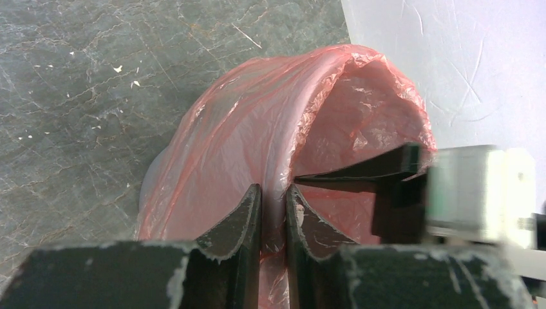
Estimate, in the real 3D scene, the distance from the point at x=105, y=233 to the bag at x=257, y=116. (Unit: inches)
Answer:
~10.1 inches
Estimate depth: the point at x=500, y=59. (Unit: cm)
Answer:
~58.5 centimetres
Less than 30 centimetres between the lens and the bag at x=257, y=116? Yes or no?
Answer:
yes
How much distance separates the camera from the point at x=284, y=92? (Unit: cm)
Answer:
~16.2 centimetres
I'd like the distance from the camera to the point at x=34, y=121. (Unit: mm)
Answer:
~276 millimetres
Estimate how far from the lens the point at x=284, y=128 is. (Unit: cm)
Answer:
~14.4 centimetres
